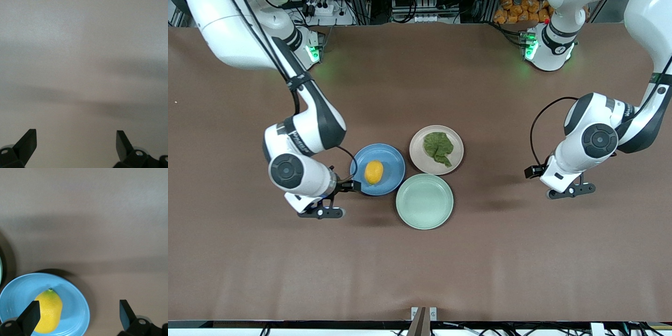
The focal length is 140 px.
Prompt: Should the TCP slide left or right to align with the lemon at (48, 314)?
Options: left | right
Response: left

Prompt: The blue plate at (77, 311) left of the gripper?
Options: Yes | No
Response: Yes

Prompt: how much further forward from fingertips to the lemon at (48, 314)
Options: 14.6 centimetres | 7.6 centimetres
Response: 7.6 centimetres

